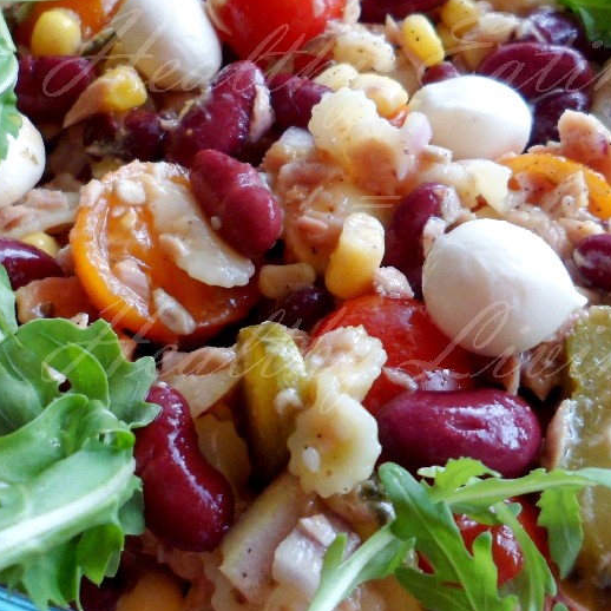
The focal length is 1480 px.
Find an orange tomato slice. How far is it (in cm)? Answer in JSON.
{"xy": [146, 269], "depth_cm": 18.7}
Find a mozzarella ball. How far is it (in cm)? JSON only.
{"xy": [497, 288], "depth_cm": 17.5}
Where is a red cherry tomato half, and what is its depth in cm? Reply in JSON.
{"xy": [407, 348], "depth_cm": 17.9}
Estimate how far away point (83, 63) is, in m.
0.210
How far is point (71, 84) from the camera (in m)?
0.209
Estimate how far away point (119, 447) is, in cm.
15.3
